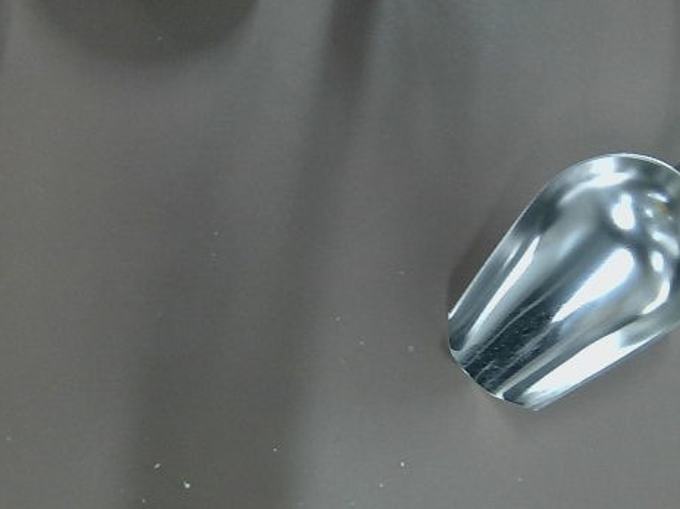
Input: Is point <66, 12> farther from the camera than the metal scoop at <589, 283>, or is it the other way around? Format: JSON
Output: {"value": "point <66, 12>"}
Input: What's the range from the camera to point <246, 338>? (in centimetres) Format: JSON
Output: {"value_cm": 37.5}
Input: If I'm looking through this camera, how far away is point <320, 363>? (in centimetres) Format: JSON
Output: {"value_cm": 37.2}
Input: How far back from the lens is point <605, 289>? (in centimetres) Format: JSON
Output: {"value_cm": 33.9}
